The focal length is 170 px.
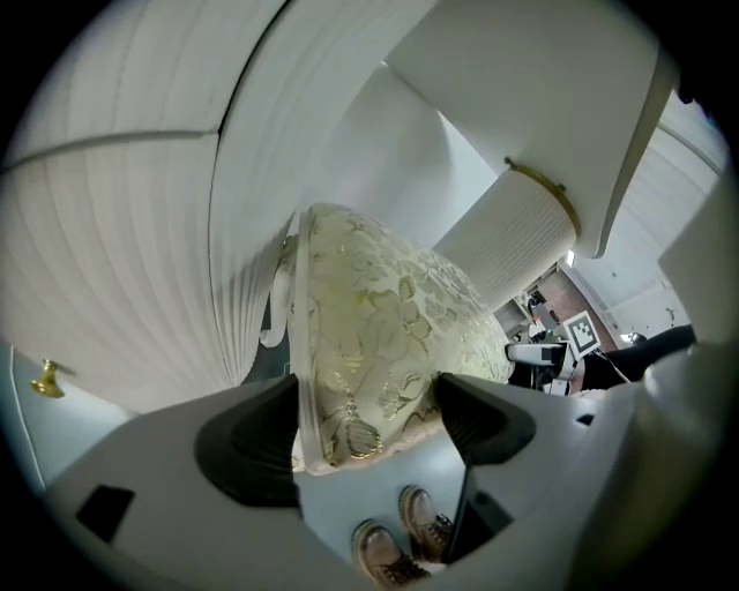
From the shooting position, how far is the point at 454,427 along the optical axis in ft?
0.295

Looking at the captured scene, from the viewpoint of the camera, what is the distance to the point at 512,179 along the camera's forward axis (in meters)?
0.346

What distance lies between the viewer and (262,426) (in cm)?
6.1

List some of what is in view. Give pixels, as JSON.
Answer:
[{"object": "seat", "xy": [380, 328]}]

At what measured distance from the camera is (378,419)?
9.1cm

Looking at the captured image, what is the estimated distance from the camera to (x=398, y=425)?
9.4 centimetres
